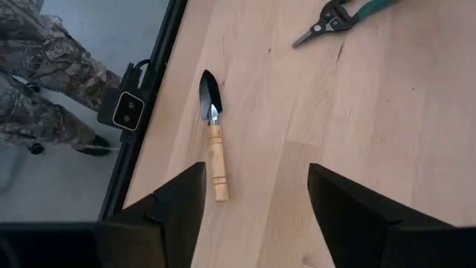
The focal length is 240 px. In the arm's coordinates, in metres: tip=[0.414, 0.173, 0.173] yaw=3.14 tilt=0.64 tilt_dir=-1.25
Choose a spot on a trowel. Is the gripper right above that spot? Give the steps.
Trowel: pixel (213, 138)
Spot straight below the gripper: (282, 185)
Error right in the image: about -0.079 m
Error up in the image: about 0.057 m
Image right, in the arm's axes = (cos(yaw), sin(yaw)) = (cos(3.14), sin(3.14)) = (-1.000, 0.002)
Image up, in the arm's axes = (-sin(yaw), cos(yaw)) = (-0.002, -1.000)
Move = error right * image right + error up * image up = -0.079 * (-1.000, 0.002) + 0.057 * (-0.002, -1.000) = (0.079, -0.057) m
Goal = tip + move = (0.414, 0.173) + (0.079, -0.057) = (0.493, 0.116) m
Distance to move = sqrt(0.079^2 + (-0.057)^2) = 0.097 m
Lined up (within 0.02 m)? 0.097 >= 0.02, so no
